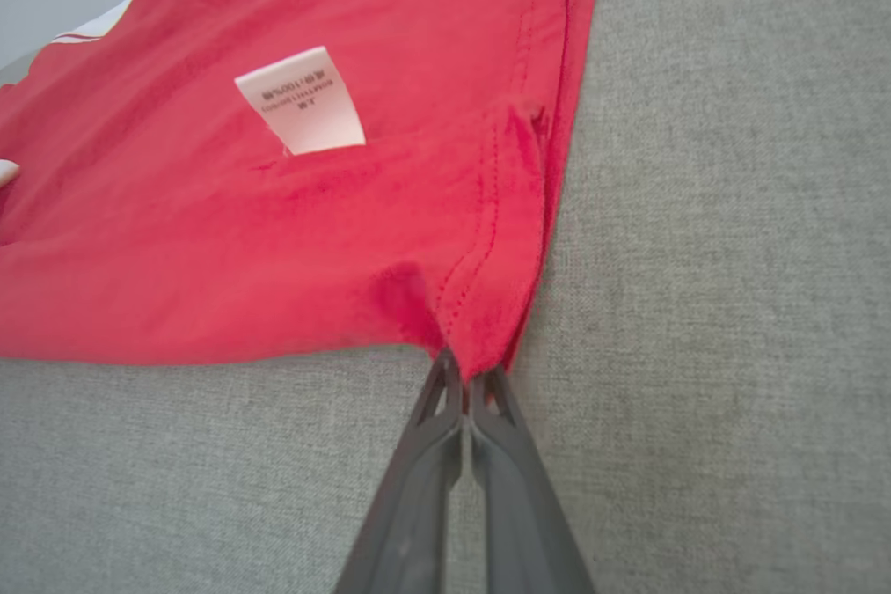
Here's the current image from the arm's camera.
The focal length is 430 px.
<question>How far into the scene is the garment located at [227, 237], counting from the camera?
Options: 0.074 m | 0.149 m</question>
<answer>0.149 m</answer>
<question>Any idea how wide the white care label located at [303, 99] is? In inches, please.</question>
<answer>1.1 in</answer>
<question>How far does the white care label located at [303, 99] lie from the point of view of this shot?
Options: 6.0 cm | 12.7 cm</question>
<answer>12.7 cm</answer>
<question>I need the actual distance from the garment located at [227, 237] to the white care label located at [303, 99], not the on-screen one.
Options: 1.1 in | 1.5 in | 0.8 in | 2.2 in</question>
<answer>2.2 in</answer>
